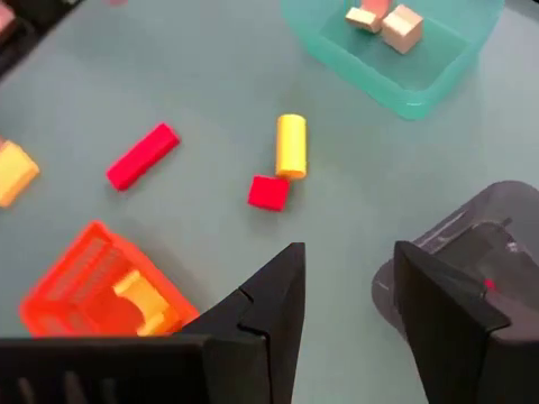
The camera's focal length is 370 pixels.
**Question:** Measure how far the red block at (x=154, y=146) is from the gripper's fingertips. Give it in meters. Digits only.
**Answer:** 0.379

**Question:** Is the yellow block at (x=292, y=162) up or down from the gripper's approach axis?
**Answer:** down

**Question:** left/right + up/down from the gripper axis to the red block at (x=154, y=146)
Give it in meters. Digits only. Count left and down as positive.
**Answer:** (0.205, 0.032)

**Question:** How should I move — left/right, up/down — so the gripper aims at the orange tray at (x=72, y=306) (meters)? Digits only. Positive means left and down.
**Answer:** (0.274, 0.181)

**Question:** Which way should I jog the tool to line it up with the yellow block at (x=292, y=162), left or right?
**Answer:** left

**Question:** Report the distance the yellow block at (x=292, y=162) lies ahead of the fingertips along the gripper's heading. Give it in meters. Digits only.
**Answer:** 0.254

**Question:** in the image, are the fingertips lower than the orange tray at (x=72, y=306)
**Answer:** no

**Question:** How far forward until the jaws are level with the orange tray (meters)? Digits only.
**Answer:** 0.221

